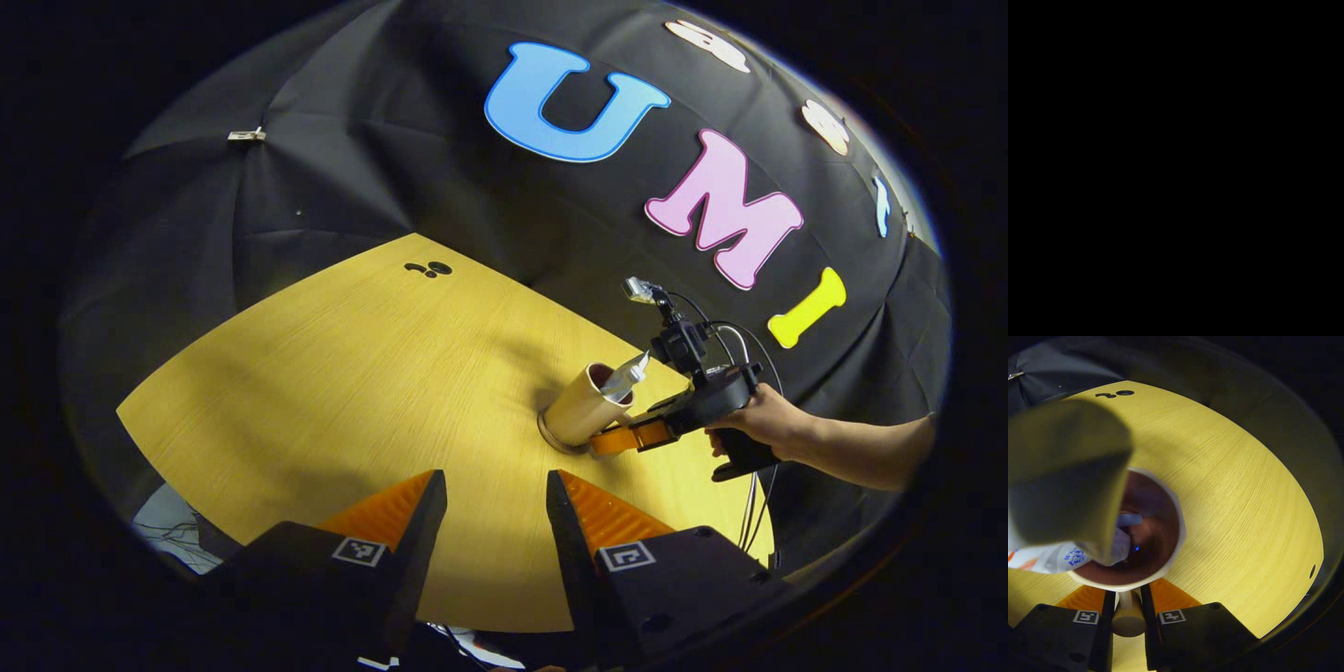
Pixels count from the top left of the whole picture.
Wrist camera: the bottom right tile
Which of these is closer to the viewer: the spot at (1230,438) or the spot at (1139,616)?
spot at (1139,616)
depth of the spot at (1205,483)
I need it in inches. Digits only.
9.4
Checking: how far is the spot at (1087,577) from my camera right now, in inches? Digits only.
2.5
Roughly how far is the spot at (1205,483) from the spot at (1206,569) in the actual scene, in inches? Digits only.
5.7
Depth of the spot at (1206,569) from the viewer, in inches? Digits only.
7.4
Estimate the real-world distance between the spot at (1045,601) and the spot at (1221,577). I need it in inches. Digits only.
10.1
